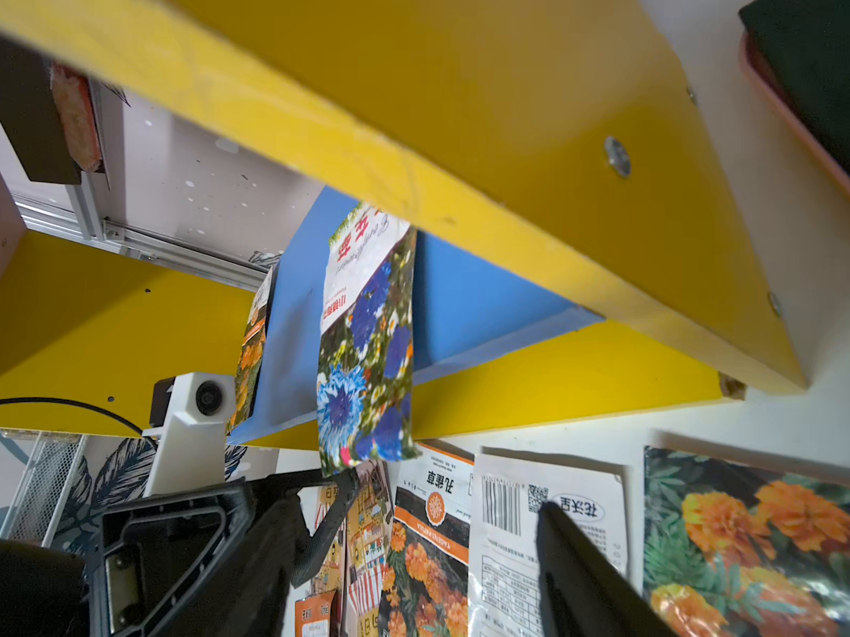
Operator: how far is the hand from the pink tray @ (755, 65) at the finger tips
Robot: around 258 millimeters
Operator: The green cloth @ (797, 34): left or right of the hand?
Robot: right
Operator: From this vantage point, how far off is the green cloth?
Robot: around 167 millimeters
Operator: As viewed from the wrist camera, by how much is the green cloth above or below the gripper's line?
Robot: 123 millimeters up
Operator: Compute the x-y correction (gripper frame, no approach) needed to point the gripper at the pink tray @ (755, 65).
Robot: 173 millimeters right, 113 millimeters up
